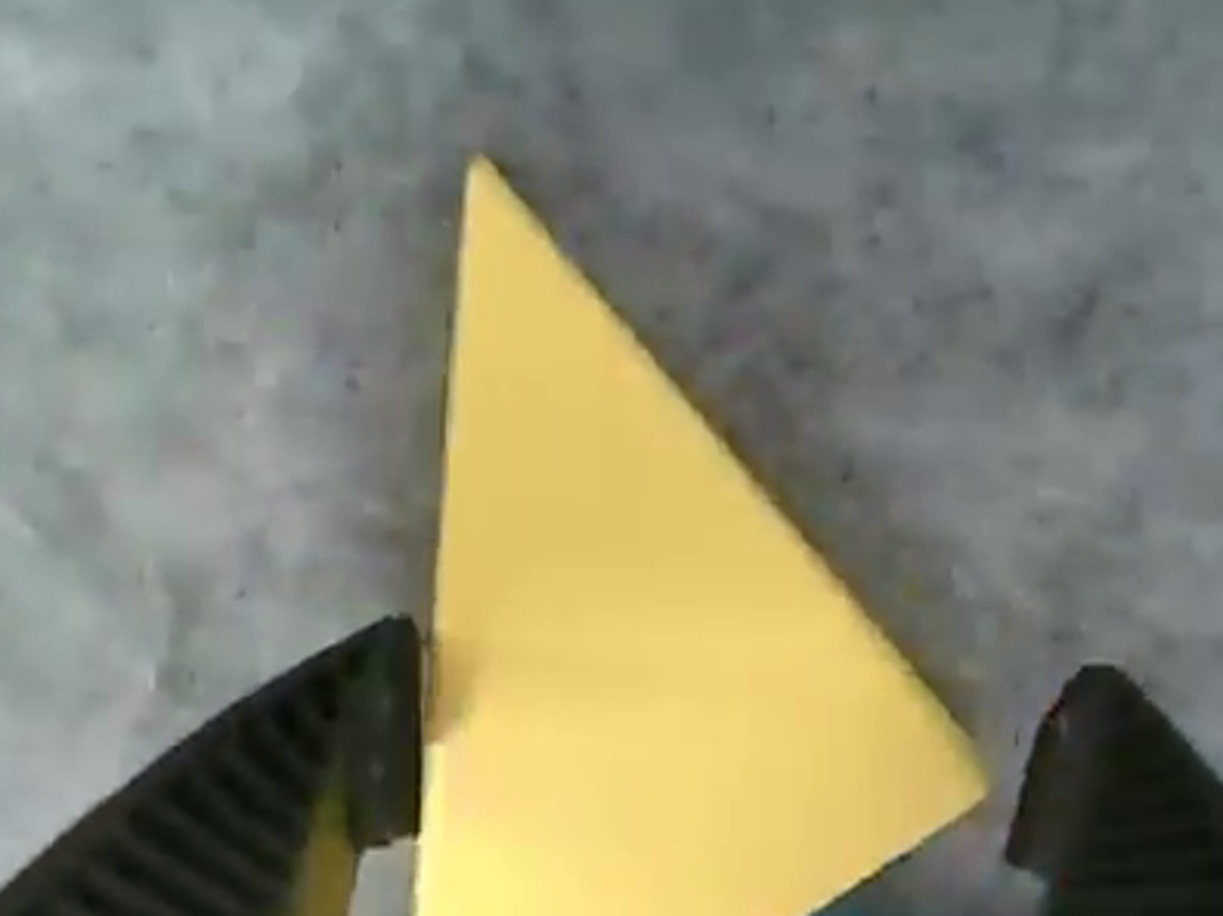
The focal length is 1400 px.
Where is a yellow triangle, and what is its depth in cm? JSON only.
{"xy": [679, 741], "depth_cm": 11.7}
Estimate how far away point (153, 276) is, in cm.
11.9
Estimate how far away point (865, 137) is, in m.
0.11
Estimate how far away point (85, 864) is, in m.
0.09
